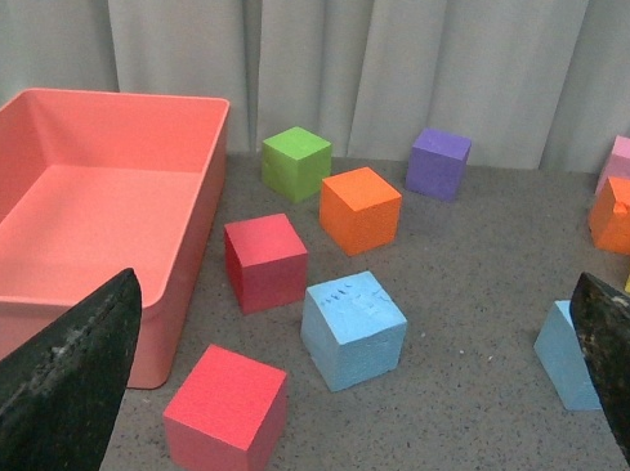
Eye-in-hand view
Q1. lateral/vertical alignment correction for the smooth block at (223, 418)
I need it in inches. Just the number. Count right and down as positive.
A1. (-2, 8)

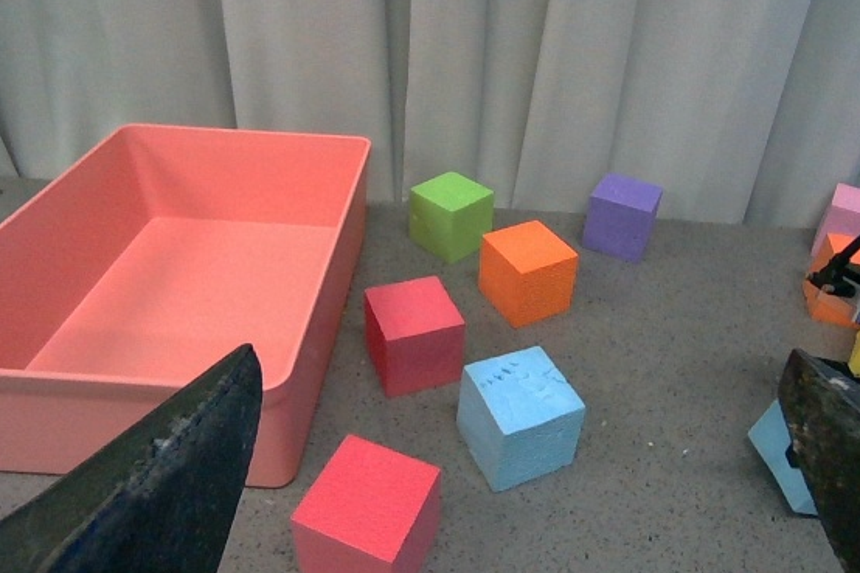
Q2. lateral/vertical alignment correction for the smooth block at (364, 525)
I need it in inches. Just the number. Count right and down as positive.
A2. (-2, 8)

